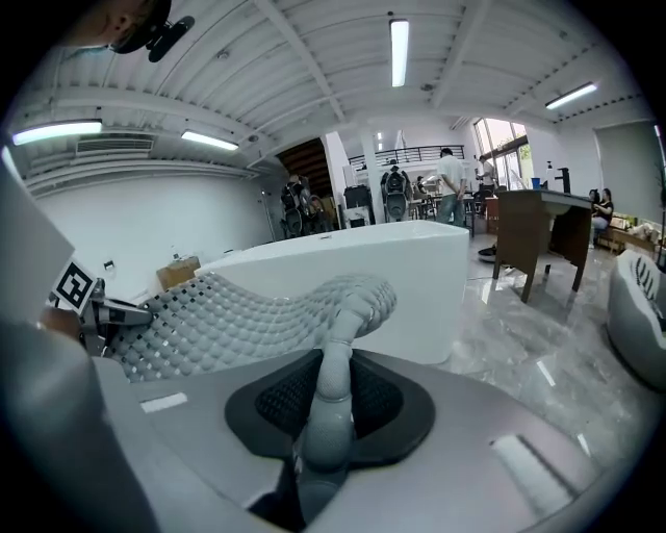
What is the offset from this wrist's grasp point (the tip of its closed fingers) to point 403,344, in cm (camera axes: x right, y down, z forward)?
(27.6, 24.3, 44.3)

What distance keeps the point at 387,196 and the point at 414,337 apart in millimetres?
2339

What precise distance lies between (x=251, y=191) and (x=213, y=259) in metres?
2.395

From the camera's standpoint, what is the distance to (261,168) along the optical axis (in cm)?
368.9

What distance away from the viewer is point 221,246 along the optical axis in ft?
10.744

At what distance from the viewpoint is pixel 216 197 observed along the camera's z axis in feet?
10.236

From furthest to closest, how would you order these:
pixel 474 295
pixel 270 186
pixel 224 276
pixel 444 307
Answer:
1. pixel 270 186
2. pixel 474 295
3. pixel 224 276
4. pixel 444 307

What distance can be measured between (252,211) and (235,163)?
4.671 ft

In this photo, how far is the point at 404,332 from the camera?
0.533 metres

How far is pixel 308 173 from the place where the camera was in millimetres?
4067

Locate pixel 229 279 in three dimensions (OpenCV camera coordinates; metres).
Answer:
(-0.512, 0.057, 0.690)

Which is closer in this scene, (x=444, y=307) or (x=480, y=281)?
(x=444, y=307)

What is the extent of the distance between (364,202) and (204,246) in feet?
11.759

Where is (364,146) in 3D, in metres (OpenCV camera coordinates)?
(0.601, -2.373, 2.599)

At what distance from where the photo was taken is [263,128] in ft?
7.782

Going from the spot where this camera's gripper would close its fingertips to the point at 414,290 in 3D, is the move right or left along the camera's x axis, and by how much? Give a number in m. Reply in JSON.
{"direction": "right", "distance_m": 0.267}

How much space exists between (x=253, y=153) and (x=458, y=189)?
429.4cm

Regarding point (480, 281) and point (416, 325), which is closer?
point (416, 325)

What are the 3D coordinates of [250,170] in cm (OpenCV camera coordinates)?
(-226.6, -265.0, 358.0)

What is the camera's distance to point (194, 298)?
0.295 m

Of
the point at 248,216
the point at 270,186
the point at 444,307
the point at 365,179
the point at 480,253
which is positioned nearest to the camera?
the point at 444,307

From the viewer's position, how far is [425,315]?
0.491 m

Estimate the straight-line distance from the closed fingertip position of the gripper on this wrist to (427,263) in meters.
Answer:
0.444

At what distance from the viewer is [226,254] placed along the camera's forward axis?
3186 mm

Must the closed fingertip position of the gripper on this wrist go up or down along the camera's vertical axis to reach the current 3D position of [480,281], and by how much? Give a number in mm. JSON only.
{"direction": "down", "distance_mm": 61}

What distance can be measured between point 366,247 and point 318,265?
0.567 ft

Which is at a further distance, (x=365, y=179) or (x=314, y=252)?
(x=365, y=179)
